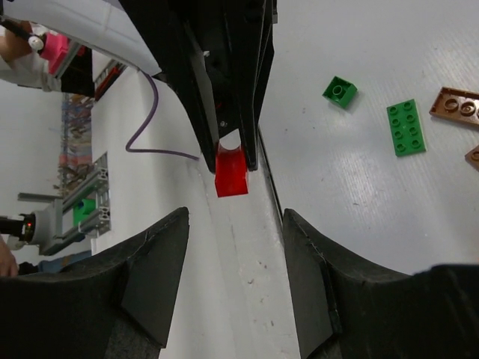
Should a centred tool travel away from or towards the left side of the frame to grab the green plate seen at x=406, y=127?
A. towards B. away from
B
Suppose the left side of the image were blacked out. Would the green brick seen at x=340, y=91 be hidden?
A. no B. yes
A
